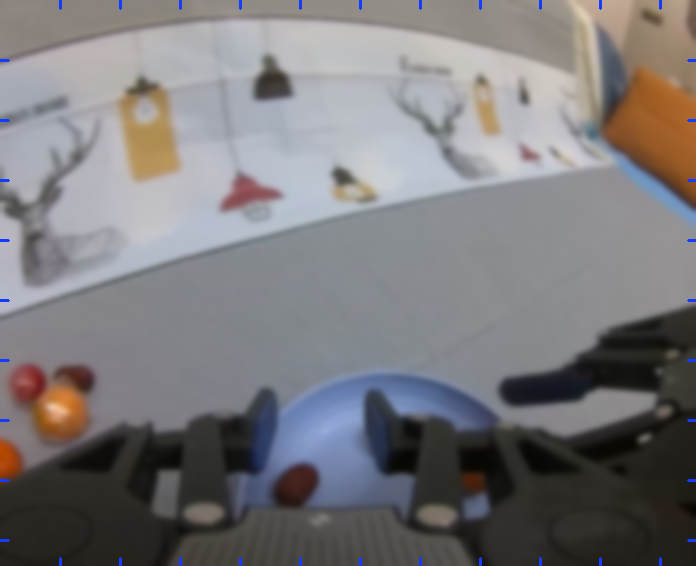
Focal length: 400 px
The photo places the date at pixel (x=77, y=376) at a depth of 23 cm.
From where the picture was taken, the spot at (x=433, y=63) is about 61 cm away.
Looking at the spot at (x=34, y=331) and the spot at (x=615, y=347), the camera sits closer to the spot at (x=615, y=347).
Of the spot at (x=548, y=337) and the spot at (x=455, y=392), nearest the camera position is the spot at (x=455, y=392).
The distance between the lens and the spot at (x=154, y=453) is 8 cm.
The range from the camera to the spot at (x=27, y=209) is 33 cm.
